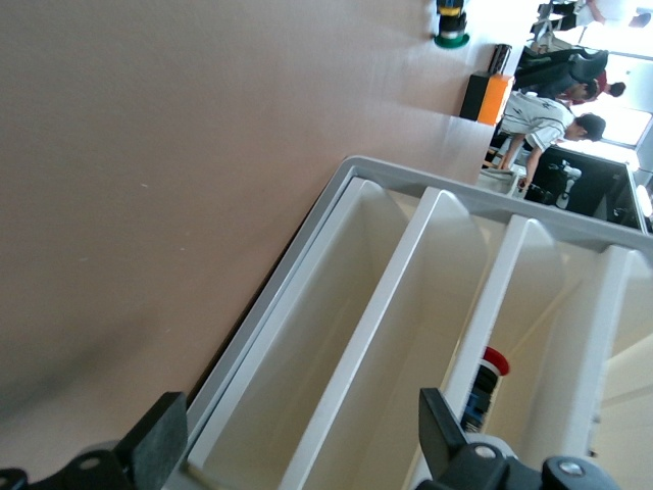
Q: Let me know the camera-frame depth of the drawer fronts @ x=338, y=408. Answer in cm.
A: Roughly 23.7 cm.
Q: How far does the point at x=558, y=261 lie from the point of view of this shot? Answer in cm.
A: Roughly 31.1 cm.
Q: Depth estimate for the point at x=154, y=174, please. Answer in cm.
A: Roughly 17.6 cm.
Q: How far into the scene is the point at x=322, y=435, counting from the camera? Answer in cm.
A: Roughly 23.0 cm.
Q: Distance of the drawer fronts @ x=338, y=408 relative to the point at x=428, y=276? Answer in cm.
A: Roughly 23.5 cm.
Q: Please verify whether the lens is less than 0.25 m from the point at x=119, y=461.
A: Yes.
